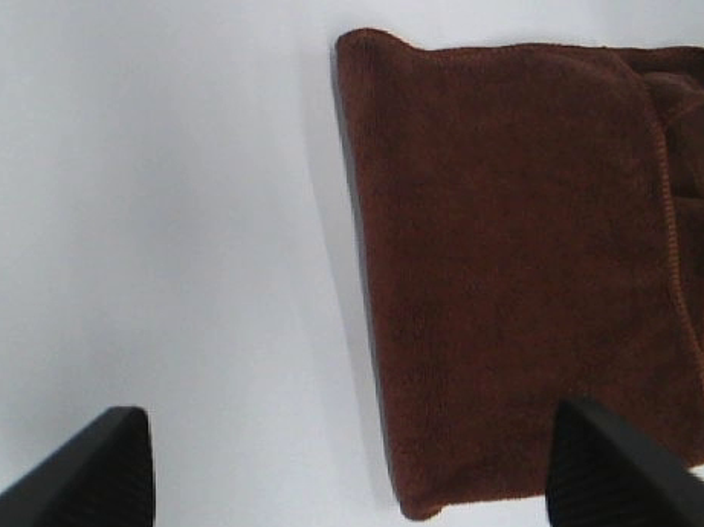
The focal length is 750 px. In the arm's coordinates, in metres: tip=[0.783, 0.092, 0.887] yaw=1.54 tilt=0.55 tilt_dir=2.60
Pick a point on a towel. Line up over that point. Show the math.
Towel: at (553, 239)
Where the gripper would land: (208, 392)
Error right in the picture ≈ 0.138 m
Error up in the picture ≈ 0.062 m
Picture right, in the arm's axes = (cos(yaw), sin(yaw)) = (cos(1.54), sin(1.54)) = (0.031, 1.000)
Picture up, in the arm's axes = (-sin(yaw), cos(yaw)) = (-1.000, 0.031)
Move = error right * picture right + error up * picture up = 0.138 * (0.031, 1.000) + 0.062 * (-1.000, 0.031) = (-0.058, 0.140) m
Goal = tip + move = (0.783, 0.092) + (-0.058, 0.140) = (0.725, 0.232) m
Distance to move = sqrt((-0.058)^2 + 0.140^2) = 0.152 m
Lined up to begin with (within 0.02 m)? 0.152 >= 0.02, so no
